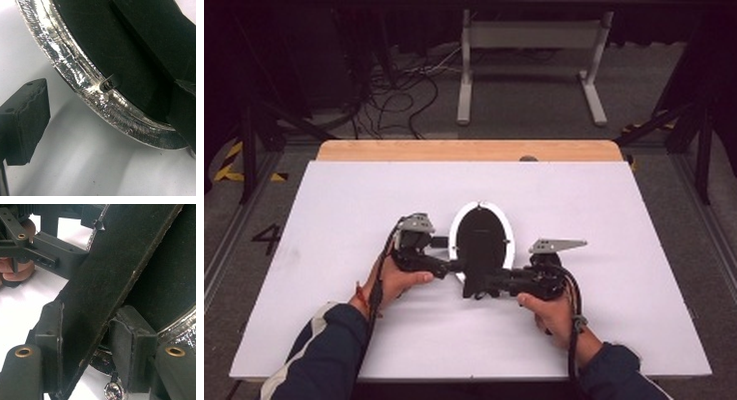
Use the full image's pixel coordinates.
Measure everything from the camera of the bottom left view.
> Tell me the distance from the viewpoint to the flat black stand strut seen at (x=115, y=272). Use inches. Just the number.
3.7
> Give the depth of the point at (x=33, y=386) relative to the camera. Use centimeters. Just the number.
5.2
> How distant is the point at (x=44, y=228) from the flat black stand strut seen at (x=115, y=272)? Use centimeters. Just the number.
14.8
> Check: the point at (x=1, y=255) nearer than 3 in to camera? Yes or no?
No.
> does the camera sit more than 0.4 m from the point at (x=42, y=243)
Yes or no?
No.
